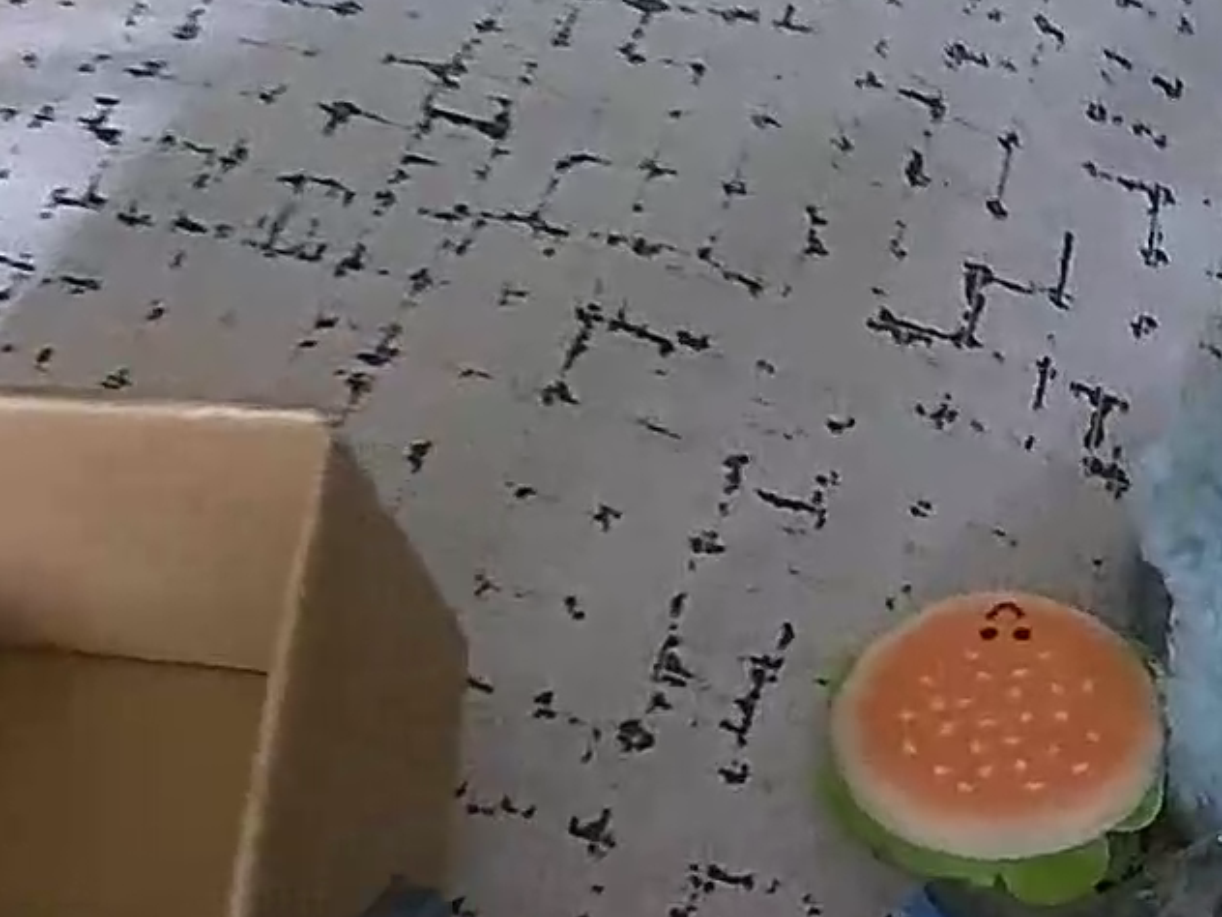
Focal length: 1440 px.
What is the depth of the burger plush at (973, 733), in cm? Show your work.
Real span ~ 6.0 cm
Edge pixels: (834, 696), (1161, 784)
Span in pixels = sqrt((1161 - 834)**2 + (784 - 696)**2) = 339 px
Depth = focal length * real span / span in pixels = 1440 * 6.0 / 339 = 25.5 cm
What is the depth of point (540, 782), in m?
0.264
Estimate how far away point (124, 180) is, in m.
0.325
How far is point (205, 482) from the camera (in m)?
0.200
